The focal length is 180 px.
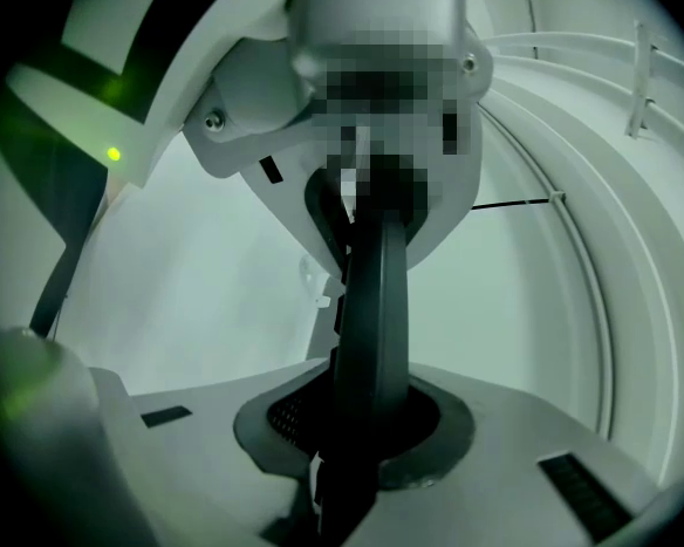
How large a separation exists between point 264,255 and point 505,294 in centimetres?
81.3

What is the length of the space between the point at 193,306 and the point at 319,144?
0.372 m

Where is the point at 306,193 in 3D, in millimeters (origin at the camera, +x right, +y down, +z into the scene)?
(-22, -48, 102)

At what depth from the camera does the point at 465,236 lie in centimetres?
68.9

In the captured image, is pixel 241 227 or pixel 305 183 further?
pixel 241 227

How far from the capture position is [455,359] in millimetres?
512

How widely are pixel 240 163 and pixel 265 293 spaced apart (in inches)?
15.56

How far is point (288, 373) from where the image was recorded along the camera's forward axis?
7.0 cm

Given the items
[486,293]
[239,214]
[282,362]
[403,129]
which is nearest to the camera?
[403,129]

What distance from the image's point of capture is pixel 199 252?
0.999 feet

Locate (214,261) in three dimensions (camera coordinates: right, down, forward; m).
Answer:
(-0.266, -0.023, 0.331)

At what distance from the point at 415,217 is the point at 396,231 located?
39 mm

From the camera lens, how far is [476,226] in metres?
0.677

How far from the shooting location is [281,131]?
2.51 inches

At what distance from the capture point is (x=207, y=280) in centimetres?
31.8

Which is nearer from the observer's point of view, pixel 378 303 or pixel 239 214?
pixel 378 303

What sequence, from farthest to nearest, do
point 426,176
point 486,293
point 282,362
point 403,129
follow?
1. point 486,293
2. point 282,362
3. point 426,176
4. point 403,129

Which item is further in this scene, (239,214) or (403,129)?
(239,214)

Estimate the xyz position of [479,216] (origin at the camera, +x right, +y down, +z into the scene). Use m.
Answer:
(0.653, -0.271, 0.687)

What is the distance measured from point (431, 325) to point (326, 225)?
64.4cm

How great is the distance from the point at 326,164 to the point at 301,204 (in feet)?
0.100

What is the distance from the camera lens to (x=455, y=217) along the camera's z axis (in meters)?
0.100

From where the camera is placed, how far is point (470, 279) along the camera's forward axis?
607 millimetres
